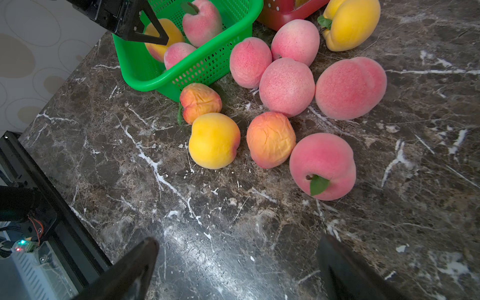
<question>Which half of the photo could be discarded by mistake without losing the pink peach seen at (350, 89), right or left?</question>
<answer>left</answer>
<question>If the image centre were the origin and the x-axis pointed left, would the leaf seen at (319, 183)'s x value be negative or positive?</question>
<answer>negative</answer>
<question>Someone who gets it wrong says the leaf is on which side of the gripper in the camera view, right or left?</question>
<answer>left</answer>
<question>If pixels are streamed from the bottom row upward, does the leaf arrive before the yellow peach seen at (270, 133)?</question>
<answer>yes</answer>
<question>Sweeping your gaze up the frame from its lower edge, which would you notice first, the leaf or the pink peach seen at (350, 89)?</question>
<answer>the leaf</answer>
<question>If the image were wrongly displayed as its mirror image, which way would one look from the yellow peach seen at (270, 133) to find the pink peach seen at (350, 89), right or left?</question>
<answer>left</answer>
